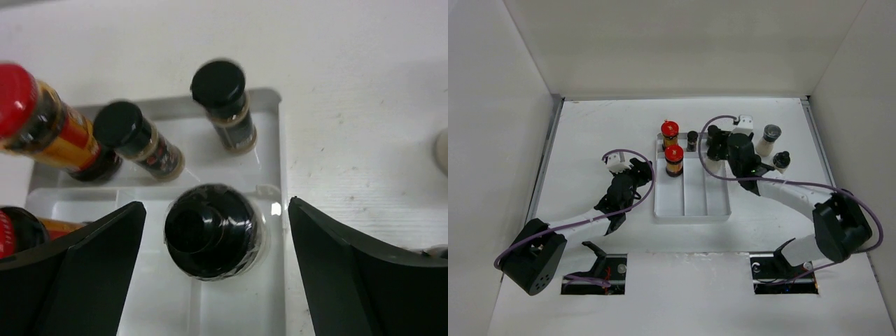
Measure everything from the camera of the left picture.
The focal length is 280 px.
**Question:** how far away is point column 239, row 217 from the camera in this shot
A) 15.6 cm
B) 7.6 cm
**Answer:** A

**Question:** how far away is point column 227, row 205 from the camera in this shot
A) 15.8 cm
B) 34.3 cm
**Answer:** A

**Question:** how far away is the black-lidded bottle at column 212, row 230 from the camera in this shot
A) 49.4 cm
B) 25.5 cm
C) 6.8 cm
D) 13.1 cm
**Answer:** D

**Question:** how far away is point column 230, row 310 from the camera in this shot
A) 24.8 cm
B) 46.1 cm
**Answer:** A

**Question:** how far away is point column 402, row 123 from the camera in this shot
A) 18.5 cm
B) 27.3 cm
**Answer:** B

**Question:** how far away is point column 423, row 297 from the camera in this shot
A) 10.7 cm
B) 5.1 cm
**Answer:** B

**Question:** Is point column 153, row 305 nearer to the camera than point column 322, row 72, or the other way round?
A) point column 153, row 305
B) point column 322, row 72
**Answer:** A

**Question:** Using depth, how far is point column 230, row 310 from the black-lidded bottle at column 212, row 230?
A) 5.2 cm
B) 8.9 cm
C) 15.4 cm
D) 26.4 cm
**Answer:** C

